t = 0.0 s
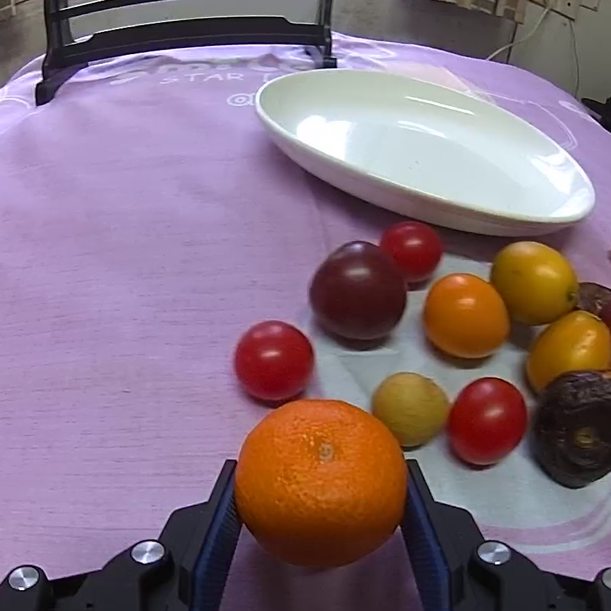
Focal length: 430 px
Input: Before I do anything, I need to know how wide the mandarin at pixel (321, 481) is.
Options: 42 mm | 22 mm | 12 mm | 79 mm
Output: 42 mm
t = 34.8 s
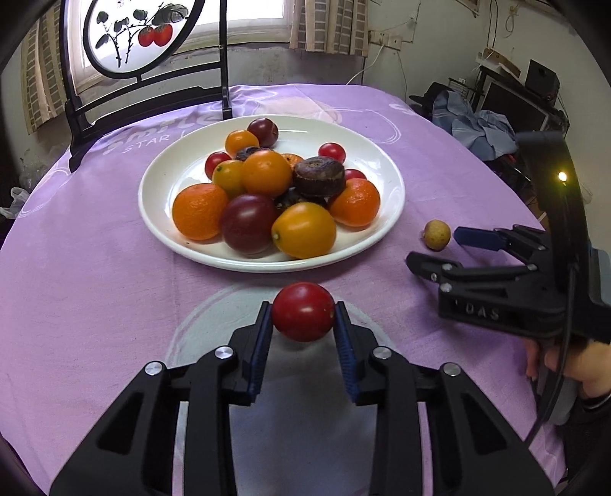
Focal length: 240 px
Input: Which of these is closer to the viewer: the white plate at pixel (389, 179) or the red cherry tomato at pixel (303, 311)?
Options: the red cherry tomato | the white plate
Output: the red cherry tomato
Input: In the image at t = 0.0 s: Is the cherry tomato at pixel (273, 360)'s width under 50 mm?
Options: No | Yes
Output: Yes
